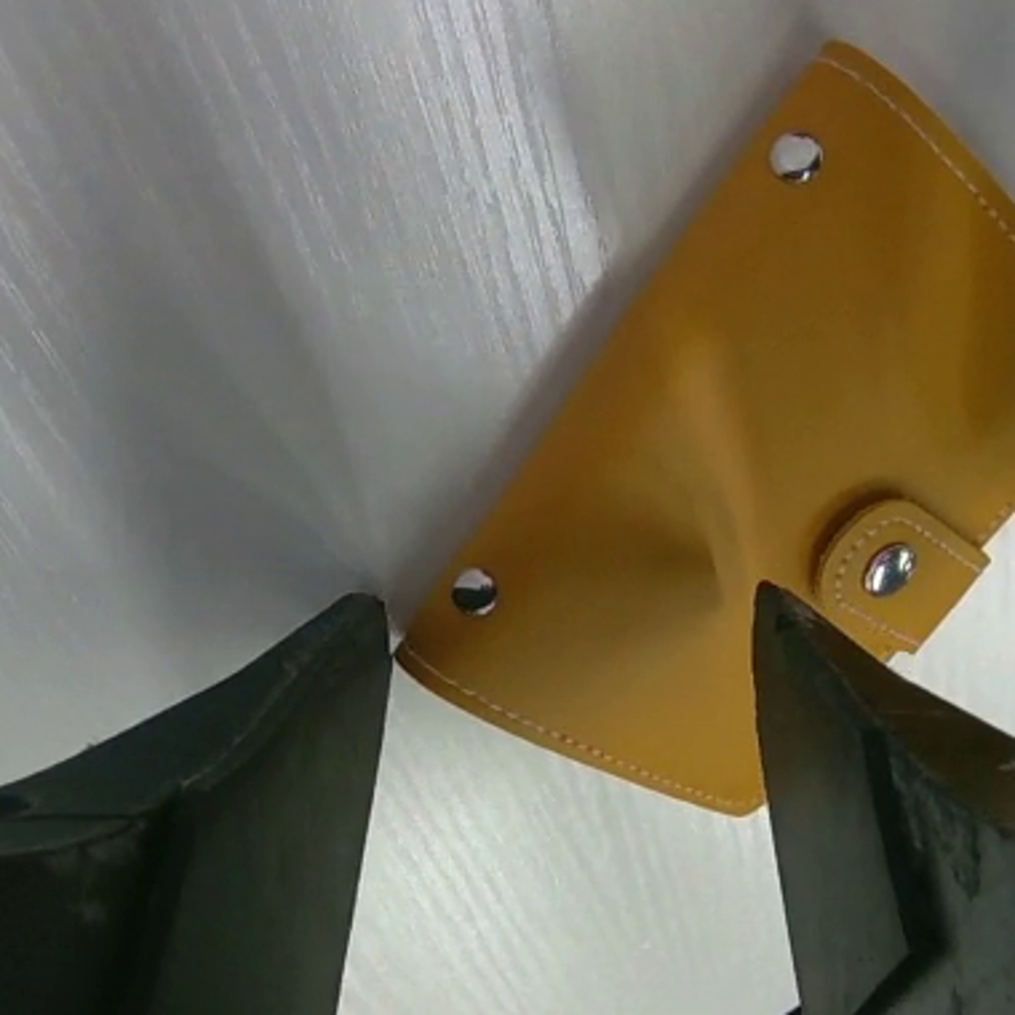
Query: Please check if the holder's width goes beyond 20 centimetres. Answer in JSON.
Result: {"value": false}
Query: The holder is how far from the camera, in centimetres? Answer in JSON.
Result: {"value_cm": 15}
